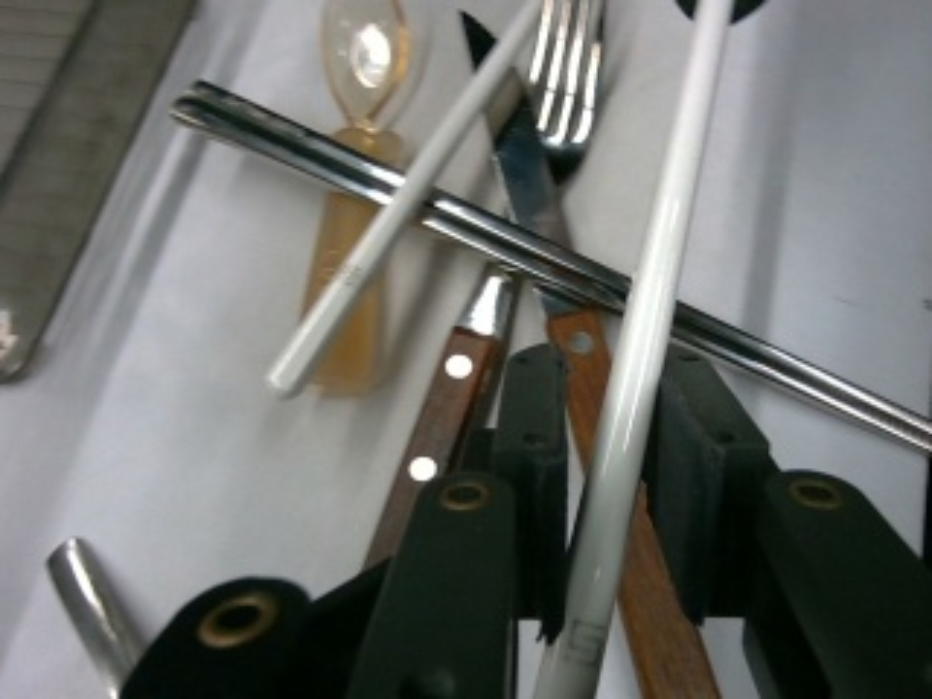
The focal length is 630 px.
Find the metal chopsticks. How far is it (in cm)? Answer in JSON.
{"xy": [546, 254], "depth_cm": 16.2}
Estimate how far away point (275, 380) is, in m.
0.142
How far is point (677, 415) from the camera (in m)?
0.084
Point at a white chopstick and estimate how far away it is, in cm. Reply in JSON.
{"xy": [656, 275], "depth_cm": 9.3}
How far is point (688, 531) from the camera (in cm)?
7.7
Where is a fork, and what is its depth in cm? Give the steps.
Location: (560, 74)
Edge pixels: (527, 84), (596, 93)
Size in pixels = sqrt((596 - 527)^2 + (93 - 84)^2) = 70 px
Physical size ≈ 2.1 cm
Distance from the camera = focal length * physical size / size in pixels = 630 * 2.1 / 70 = 18.9 cm
